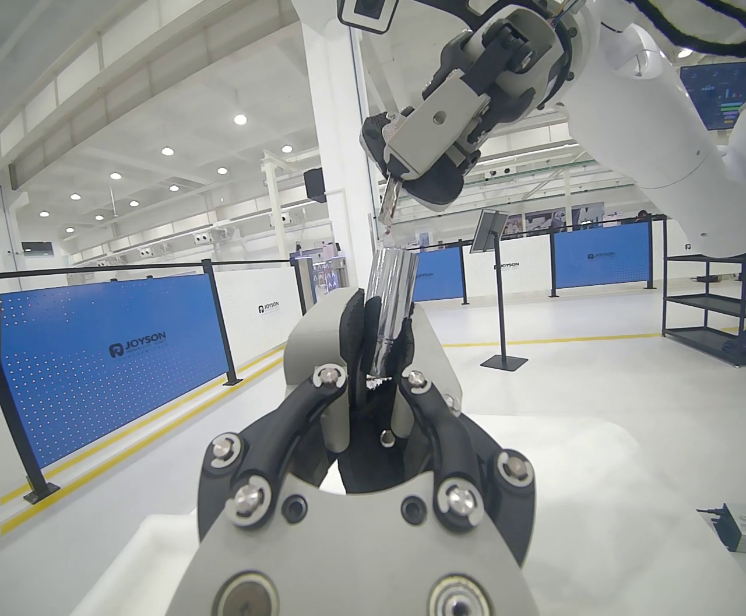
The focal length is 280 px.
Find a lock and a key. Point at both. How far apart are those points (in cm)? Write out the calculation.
Lock: pixel (388, 310), depth ≈ 11.2 cm
Key: pixel (388, 202), depth ≈ 12.9 cm
Gap in the image plane ≈ 5.0 cm
Depth gap = 12.9 − 11.2 = 1.7 cm
Straight-line distance = √(gap in the image plane² + depth gap²) = √(5.0² + 1.7²) = 5.3 cm
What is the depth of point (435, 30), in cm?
423.6
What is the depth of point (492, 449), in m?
0.075
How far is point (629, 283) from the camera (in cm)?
413.2
